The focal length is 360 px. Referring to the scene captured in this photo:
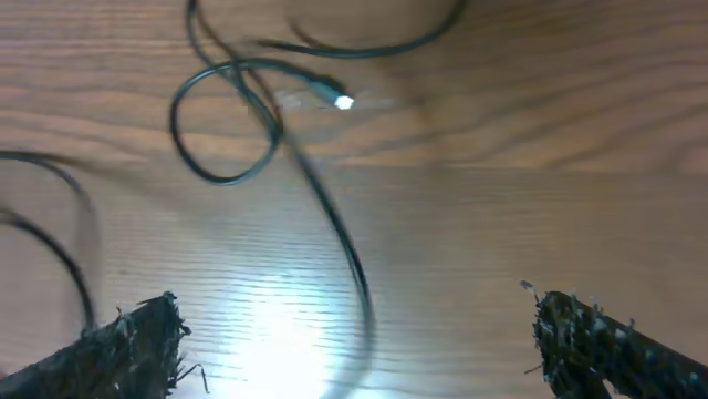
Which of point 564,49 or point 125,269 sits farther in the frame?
point 125,269

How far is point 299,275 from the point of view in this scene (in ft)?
0.854

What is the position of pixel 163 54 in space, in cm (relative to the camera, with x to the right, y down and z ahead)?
(-13.6, -10.4, 25.9)

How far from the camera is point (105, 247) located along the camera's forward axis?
0.913ft

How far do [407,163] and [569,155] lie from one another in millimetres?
104

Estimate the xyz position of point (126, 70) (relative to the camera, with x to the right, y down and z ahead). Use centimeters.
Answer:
(-16.6, -9.4, 26.4)

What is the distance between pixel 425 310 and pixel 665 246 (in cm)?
15.9

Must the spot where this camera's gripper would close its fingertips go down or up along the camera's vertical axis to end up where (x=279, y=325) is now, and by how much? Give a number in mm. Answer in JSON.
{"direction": "down", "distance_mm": 60}

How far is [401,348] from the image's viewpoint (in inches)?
10.08

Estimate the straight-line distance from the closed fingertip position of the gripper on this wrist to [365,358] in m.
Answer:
0.185

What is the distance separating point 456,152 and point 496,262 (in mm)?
79

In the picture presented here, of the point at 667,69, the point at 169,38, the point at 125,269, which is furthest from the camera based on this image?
the point at 125,269

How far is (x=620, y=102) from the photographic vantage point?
0.738 feet

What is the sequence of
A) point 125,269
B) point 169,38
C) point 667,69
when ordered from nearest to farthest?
point 667,69 → point 169,38 → point 125,269

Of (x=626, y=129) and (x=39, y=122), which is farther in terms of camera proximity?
(x=39, y=122)

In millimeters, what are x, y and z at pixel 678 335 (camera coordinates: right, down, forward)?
(214, 90, 233)

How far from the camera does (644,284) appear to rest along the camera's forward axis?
0.762 feet

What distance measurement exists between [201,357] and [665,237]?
336mm

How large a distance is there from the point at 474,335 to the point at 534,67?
18.4 cm

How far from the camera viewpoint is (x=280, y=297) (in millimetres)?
263

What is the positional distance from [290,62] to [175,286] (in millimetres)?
188

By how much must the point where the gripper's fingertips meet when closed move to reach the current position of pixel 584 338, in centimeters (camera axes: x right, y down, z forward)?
(5.0, -0.5, -1.9)

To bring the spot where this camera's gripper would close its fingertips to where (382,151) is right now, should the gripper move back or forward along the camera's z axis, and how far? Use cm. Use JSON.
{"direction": "forward", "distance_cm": 15.1}

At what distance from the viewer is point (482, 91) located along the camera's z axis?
9.23 inches

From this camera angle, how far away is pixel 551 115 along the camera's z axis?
0.756 feet

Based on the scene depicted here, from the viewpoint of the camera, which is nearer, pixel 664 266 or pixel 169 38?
pixel 664 266

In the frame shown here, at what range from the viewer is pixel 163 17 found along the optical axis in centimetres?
25.7
